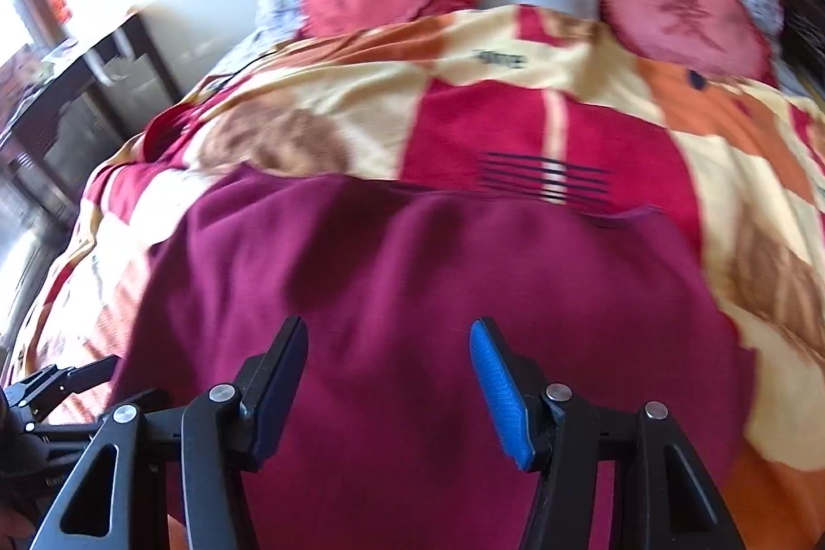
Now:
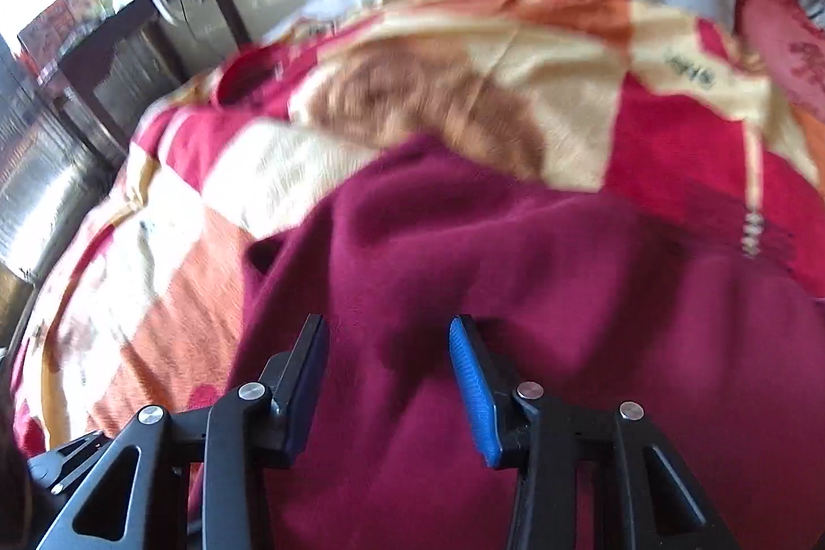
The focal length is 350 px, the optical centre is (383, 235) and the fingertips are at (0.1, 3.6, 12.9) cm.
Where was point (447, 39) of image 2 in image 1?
[283, 89]
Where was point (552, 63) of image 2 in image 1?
[359, 88]
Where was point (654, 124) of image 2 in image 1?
[452, 113]
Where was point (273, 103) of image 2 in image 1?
[177, 154]
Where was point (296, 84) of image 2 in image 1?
[192, 137]
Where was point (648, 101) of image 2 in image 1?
[446, 96]
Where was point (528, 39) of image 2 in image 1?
[342, 75]
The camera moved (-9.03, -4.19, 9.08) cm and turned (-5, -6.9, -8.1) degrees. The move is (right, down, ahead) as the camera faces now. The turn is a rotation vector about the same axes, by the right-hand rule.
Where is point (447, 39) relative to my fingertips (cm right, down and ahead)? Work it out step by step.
In image 1: (283, 89)
Lens distortion: too large to triangulate
Estimated depth ≈ 23.8 cm
Right of the camera ≈ 5.0 cm
Down from the camera ≈ -15.2 cm
From the fingertips = (right, down, depth) - fingertips = (5.0, -15.2, 23.8) - (0.1, 3.6, 12.9) = (4.9, -18.8, 10.9) cm
Would the fingertips close on that exact spot? no
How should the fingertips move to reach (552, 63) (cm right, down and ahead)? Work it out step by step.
In image 1: (359, 88)
Lens distortion: too large to triangulate
Estimated depth ≈ 21.7 cm
Right of the camera ≈ 12.7 cm
Down from the camera ≈ -12.9 cm
From the fingertips = (right, down, depth) - fingertips = (12.7, -12.9, 21.7) - (0.1, 3.6, 12.9) = (12.6, -16.5, 8.8) cm
Would the fingertips close on that exact spot? no
